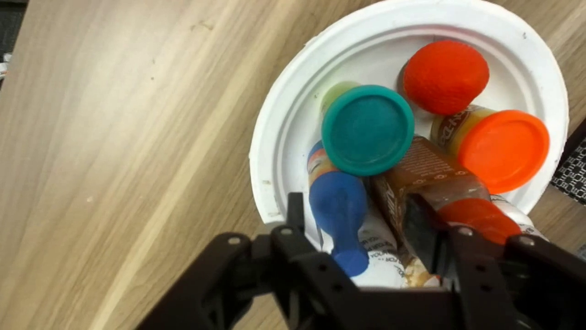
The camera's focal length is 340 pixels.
Q1. Is a blue bottle visible? Return a boolean.
A1. True

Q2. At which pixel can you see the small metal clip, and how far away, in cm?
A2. Not found

Q3. Estimate the camera's range to point (534, 242). In cm, please. Just the number.
A3. 11.5

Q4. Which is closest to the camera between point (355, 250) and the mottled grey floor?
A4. No mottled grey floor visible

Q5. Where in the image can you see the red-capped brown jar?
A5. (426, 167)

Q6. distance from camera to point (169, 223)? In cm, please. Just the number.
A6. 26.2

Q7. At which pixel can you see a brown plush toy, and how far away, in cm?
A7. Not visible

